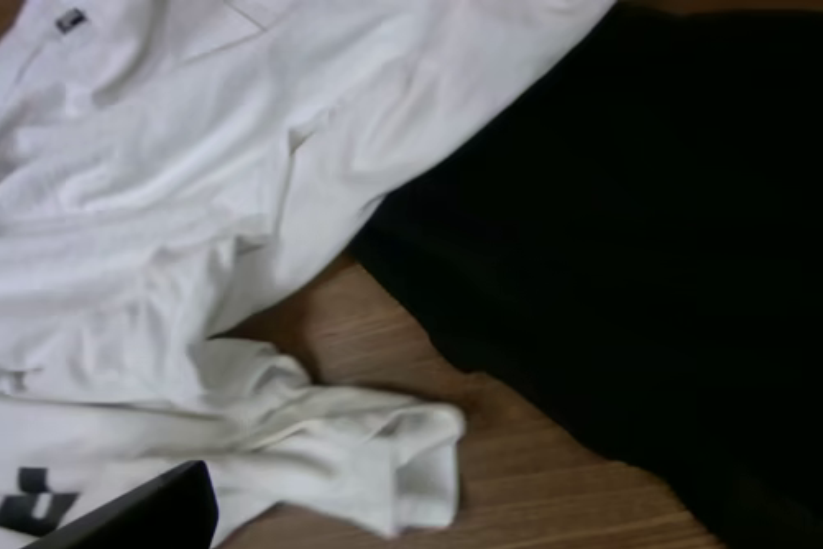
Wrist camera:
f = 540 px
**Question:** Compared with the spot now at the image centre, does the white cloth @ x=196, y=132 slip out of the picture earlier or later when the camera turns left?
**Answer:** Later.

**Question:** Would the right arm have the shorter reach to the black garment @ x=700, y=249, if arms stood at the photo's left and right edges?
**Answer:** Yes.

